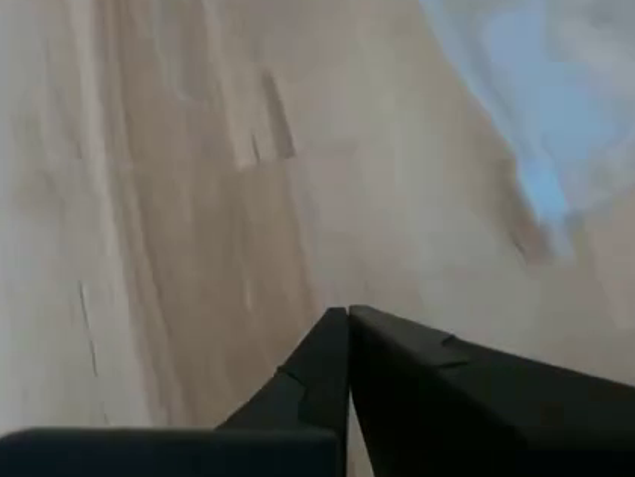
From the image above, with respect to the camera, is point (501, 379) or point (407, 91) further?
point (407, 91)

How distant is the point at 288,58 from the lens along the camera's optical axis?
146mm

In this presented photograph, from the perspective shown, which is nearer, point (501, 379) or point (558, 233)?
point (501, 379)

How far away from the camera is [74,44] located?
0.154m

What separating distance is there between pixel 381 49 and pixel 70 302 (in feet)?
0.386

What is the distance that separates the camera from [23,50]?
0.511ft

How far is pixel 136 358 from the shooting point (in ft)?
0.450

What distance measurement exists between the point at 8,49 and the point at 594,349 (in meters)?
0.197

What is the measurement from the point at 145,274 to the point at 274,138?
0.178 ft

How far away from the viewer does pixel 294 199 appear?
13.9 cm

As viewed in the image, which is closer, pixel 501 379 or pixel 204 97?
pixel 501 379

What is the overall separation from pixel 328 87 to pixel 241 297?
66 mm

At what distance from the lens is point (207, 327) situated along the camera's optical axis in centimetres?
13.6

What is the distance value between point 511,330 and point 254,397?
0.280 ft

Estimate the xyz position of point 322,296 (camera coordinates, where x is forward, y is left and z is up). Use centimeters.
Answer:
(13.4, -0.1, -1.6)

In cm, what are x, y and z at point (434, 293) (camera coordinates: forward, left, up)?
(13.2, -3.1, -1.5)

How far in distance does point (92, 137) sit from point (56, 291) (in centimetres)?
4.8

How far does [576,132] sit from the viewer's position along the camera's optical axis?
134 millimetres

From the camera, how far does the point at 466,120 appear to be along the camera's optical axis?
138mm

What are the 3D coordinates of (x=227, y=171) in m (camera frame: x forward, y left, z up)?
(0.143, 0.026, 0.019)

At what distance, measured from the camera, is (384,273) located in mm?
134
